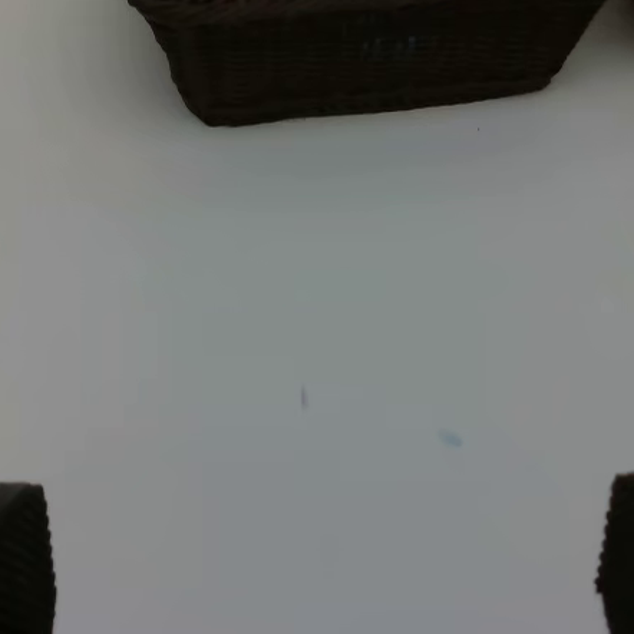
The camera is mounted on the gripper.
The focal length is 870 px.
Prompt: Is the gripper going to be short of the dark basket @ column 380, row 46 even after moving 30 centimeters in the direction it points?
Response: yep

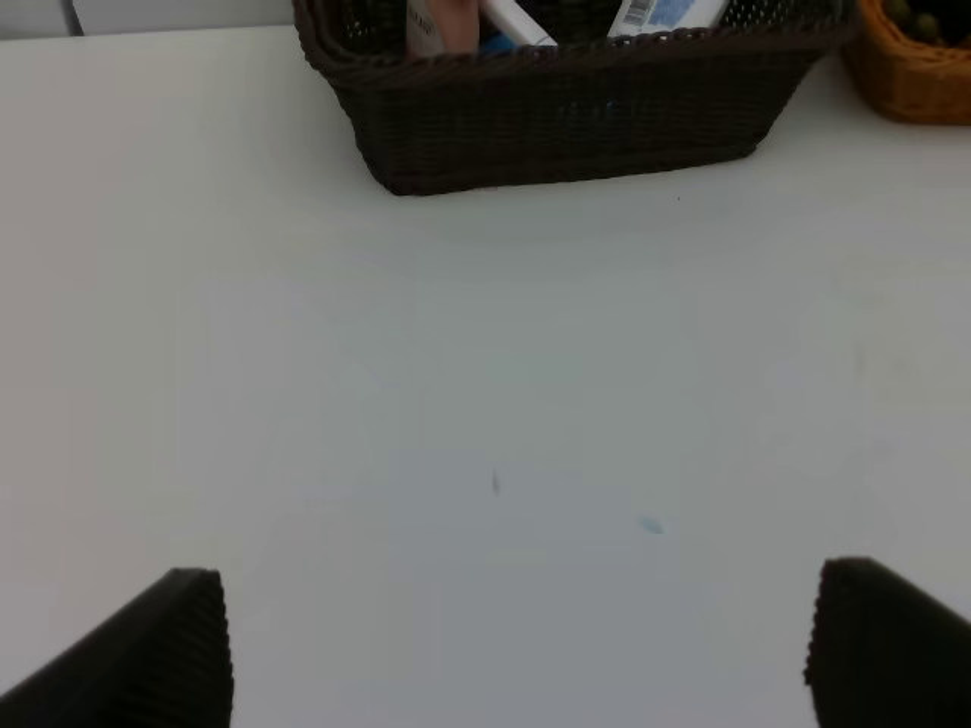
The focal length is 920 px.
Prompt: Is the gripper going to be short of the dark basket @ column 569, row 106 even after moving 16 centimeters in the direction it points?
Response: yep

